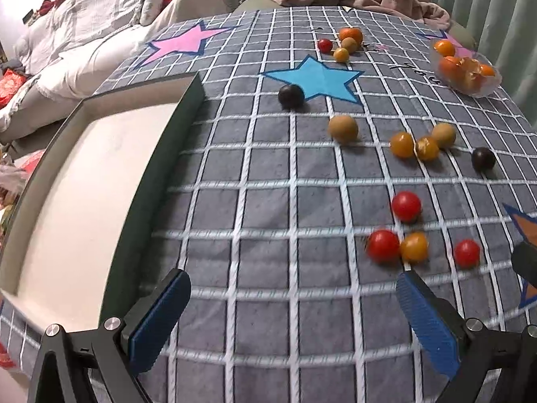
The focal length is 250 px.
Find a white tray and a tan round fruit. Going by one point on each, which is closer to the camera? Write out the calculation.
White tray: at (81, 219), depth ≈ 17.3 cm
Tan round fruit: at (341, 127), depth ≈ 20.1 cm
Compare the depths: 17.3 < 20.1
Answer: white tray
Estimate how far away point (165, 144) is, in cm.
18.7
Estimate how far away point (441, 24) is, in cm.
63.1
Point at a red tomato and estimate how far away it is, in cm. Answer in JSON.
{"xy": [381, 247], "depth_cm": 14.7}
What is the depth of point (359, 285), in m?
0.148
